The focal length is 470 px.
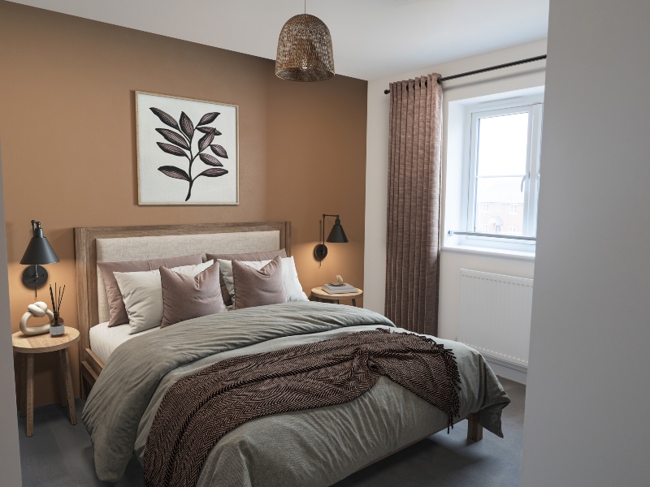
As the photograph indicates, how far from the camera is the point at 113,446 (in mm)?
2189

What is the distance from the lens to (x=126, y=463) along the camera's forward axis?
2.21 meters

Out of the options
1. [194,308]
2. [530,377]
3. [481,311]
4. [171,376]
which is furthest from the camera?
[481,311]

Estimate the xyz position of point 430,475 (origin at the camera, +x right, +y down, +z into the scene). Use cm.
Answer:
(54, 120, 243)

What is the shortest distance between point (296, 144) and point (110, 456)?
9.98 ft

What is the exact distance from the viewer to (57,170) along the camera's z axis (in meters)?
3.16

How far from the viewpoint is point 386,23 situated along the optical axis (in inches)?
119

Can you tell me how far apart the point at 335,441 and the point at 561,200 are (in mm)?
1505

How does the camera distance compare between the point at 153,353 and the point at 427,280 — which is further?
the point at 427,280

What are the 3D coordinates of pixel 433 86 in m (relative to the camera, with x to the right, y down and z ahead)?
(0.90, -1.31, 3.91)

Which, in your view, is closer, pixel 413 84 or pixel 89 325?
pixel 89 325

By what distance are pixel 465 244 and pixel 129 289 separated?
9.08ft

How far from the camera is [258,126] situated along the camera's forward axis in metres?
4.17

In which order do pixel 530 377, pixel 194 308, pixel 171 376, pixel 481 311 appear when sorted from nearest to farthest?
pixel 530 377
pixel 171 376
pixel 194 308
pixel 481 311

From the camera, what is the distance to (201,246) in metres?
3.77

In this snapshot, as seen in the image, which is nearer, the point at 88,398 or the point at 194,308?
the point at 88,398

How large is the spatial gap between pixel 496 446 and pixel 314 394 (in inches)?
53.5

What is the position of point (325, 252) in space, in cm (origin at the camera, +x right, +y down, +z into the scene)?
(0, 8, 466)

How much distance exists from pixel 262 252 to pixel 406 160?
58.7 inches

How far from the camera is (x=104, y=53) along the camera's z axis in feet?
10.8

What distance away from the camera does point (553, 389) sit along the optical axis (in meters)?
0.81

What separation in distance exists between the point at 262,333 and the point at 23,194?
1820 mm

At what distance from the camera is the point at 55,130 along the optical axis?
3135mm
